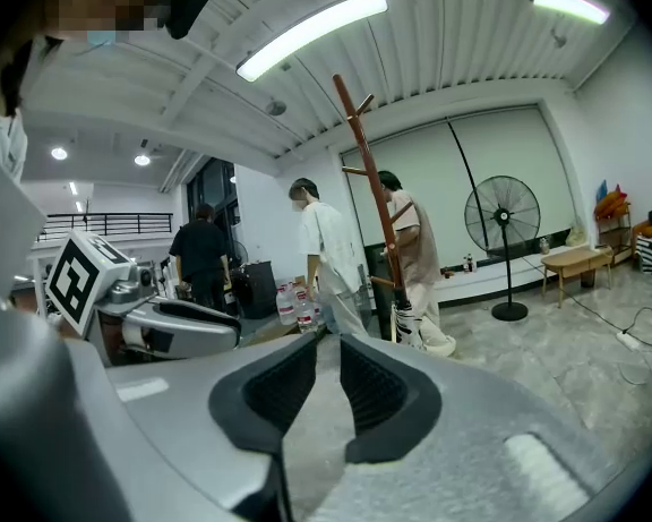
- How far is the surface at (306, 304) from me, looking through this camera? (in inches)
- 84.0in
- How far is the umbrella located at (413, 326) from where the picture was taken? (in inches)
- 19.1in
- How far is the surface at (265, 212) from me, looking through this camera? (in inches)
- 119.9in
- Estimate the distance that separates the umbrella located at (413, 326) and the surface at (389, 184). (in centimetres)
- 109.9cm
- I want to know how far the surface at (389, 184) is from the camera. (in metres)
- 1.206m
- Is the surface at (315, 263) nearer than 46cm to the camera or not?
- no
